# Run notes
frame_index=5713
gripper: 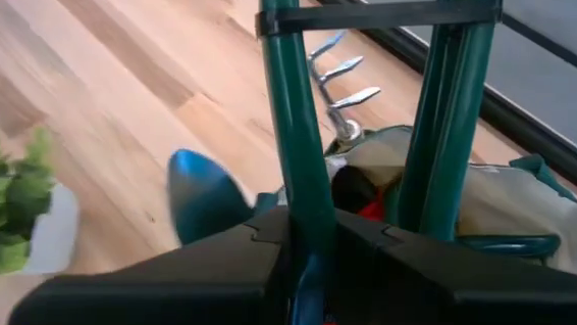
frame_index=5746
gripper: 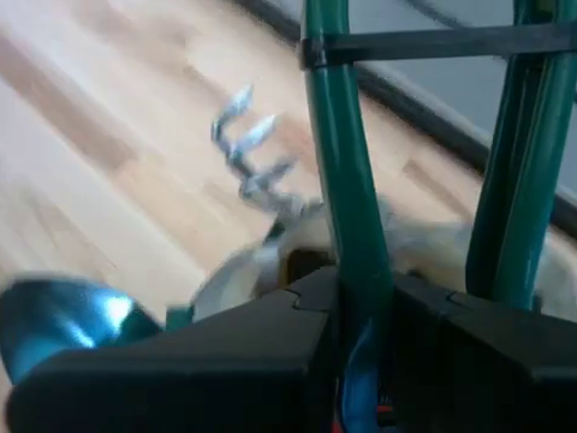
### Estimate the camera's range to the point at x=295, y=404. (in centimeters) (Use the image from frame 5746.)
3.6

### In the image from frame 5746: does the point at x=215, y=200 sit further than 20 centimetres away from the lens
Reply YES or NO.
YES.

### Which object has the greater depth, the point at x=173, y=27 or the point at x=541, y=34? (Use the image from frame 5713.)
point at x=541, y=34

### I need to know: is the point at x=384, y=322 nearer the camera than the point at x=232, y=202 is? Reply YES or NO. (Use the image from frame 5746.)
YES.

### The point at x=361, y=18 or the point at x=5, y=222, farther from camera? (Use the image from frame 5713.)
point at x=5, y=222

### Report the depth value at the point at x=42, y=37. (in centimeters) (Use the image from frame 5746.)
41.3

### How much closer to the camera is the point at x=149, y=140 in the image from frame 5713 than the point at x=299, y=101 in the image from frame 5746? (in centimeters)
6.6

